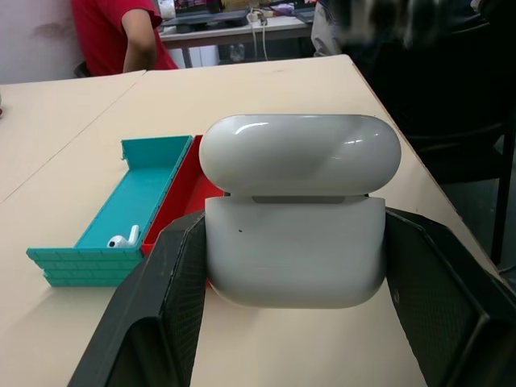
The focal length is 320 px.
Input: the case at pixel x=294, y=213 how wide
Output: Approx. 5.0 cm
